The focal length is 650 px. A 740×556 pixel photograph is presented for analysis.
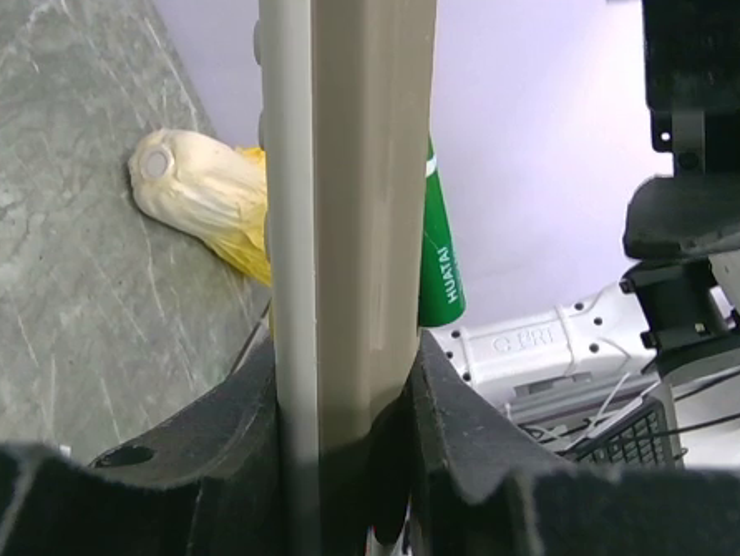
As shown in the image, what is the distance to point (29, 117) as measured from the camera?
42.6 centimetres

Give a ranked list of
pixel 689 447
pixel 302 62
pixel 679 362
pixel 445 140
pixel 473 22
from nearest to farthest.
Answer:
pixel 302 62 < pixel 679 362 < pixel 473 22 < pixel 445 140 < pixel 689 447

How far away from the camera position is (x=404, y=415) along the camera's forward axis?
10.8cm

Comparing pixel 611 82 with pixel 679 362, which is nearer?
pixel 679 362

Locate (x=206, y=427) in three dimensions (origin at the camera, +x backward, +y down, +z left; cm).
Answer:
(-8.8, 2.0, 2.2)

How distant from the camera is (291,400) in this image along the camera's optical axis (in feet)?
0.307

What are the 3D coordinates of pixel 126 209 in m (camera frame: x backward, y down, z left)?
(-0.501, -0.052, 0.186)

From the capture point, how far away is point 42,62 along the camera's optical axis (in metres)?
0.457

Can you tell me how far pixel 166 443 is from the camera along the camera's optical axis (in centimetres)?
8.1

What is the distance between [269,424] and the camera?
0.091 metres

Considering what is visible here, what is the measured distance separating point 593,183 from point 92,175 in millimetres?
534

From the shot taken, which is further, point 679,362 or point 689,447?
point 689,447

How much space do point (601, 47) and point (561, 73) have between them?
4.9 centimetres

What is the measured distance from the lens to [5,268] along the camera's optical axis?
365 millimetres

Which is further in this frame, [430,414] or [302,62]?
[430,414]

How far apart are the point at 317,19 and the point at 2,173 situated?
383mm

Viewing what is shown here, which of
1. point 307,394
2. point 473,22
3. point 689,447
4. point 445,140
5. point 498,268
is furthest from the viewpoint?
point 689,447

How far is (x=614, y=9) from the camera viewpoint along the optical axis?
665 mm

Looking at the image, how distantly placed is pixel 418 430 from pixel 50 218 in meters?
0.391

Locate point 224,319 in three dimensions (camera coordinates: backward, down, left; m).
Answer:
(-0.596, 0.037, 0.132)

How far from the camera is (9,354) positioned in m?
0.349

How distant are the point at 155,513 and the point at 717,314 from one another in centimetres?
52.5

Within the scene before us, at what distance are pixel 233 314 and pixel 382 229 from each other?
0.546 meters
